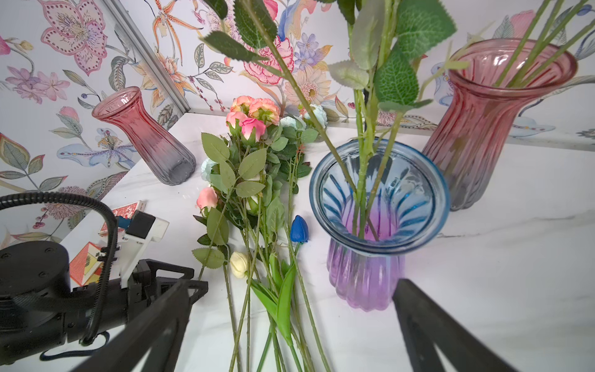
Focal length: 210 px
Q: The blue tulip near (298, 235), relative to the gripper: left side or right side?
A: right
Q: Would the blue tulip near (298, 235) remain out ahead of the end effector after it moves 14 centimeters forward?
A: yep
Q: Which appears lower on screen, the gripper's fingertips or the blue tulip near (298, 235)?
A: the gripper's fingertips
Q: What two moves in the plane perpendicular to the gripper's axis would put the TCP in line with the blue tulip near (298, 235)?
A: right: 1.1 centimeters, then down: 15.3 centimeters
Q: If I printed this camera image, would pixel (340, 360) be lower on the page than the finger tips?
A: yep
